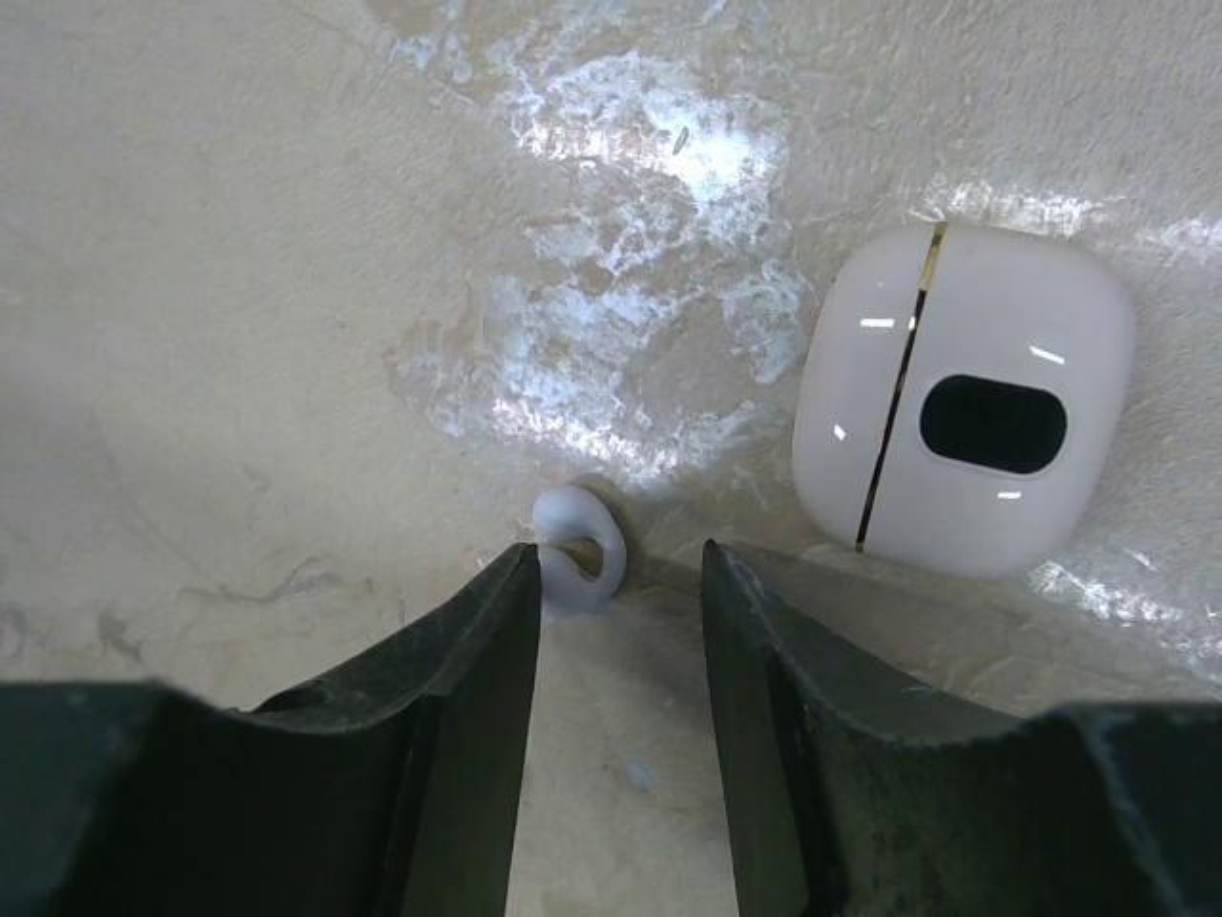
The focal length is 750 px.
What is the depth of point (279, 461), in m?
0.197
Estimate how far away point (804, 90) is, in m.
0.129
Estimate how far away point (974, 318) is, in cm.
10.4
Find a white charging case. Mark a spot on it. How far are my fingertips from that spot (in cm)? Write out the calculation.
Where the fingertips would meet: at (619, 560), depth ≈ 14.9 cm
White charging case: at (965, 383), depth ≈ 10.6 cm
Ahead = object depth - fingertip depth = 10.6 - 14.9 = -4.3 cm
Right of the fingertips ≈ 4.9 cm
Down from the fingertips ≈ -3.0 cm
Total distance = √(ahead² + right² + down²) = √((-4.3)² + 4.9² + (-3.0)²) = 7.2 cm
